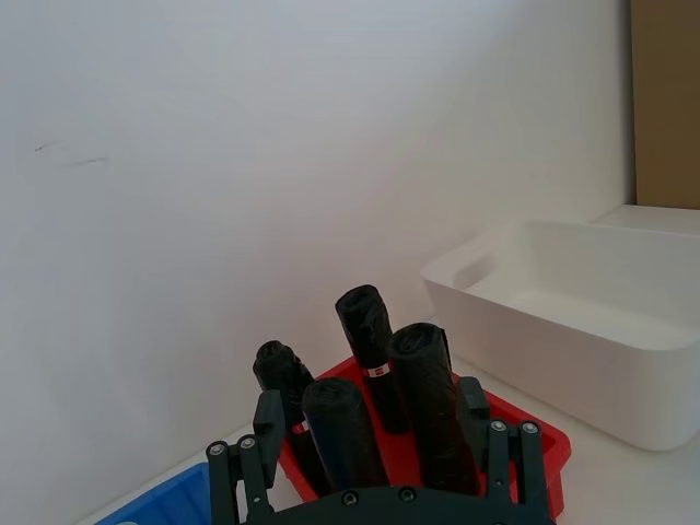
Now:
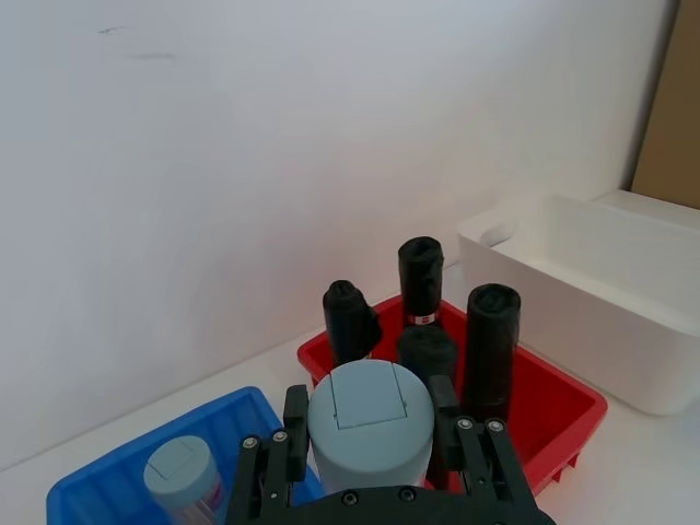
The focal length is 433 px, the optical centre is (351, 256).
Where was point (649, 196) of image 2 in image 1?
[656, 205]
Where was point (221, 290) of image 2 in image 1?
[187, 367]
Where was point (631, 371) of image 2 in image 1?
[611, 400]
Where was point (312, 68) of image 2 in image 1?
[243, 144]
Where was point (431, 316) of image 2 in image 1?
[384, 367]
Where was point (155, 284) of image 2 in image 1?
[117, 369]
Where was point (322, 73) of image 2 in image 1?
[254, 147]
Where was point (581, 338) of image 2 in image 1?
[554, 370]
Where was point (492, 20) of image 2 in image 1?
[424, 68]
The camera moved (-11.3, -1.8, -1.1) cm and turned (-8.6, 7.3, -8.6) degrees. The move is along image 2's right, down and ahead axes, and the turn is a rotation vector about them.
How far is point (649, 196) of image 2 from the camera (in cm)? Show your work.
In image 1: (656, 205)
Lens distortion: small
Without the rotation = (656, 205) rotated by (8.6, -7.3, 8.6) degrees = (594, 184)
Shift in x = 594 − 649 = -55 px
Pixels from centre = 594 − 351 = 243 px
Depth = (focal length × move right − pixels from centre × move ahead) ÷ shift = (433 × (-11.3) − 243 × (-1.1)) ÷ (-55) = (-4892.9 − (-267.3)) ÷ (-55) = -4625.6 ÷ (-55) = 84.1 cm
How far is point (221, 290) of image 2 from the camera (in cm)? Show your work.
In image 1: (187, 367)
Lens distortion: small
Without the rotation = (187, 367) rotated by (8.6, -7.3, 8.6) degrees = (114, 274)
Shift in x = 114 − 221 = -107 px
Pixels from centre = 114 − 351 = -237 px
Depth = (focal length × move right − pixels from centre × move ahead) ÷ shift = (433 × (-11.3) − (-237) × (-1.1)) ÷ (-107) = (-4892.9 − 260.7) ÷ (-107) = -5153.6 ÷ (-107) = 48.2 cm
